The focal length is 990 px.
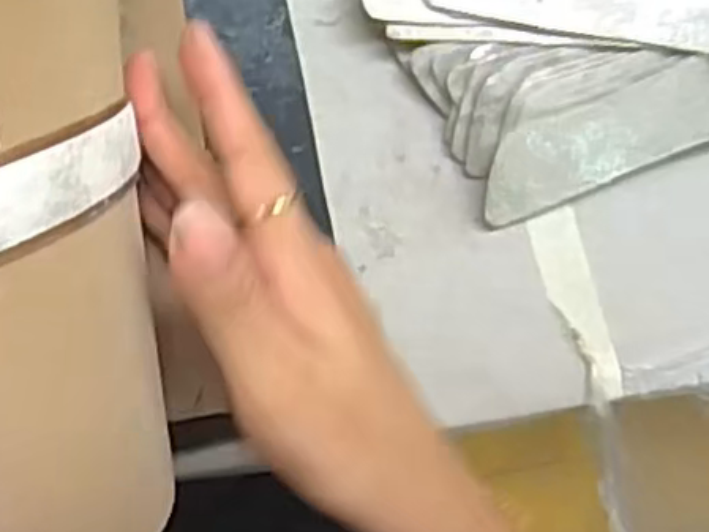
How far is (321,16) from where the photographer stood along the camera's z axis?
0.376 meters

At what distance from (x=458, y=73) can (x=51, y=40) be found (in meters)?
0.180

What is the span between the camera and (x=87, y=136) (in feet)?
0.786

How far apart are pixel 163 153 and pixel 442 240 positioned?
14.0cm

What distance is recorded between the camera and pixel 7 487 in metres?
0.229

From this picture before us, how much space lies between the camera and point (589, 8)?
37.1 centimetres

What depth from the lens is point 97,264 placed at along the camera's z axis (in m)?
0.245

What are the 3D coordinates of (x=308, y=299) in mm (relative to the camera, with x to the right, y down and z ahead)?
(-14, 9, 281)

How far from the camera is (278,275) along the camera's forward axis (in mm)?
281

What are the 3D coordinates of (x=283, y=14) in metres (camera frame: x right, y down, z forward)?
(-0.027, -0.091, 0.352)

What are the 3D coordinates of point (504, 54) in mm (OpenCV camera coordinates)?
(53, -79, 373)

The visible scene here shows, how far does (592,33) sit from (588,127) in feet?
0.112

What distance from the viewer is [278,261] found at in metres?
0.281

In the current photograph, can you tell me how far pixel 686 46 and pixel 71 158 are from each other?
9.55 inches

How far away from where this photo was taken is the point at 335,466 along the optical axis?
283 mm

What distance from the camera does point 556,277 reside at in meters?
0.417
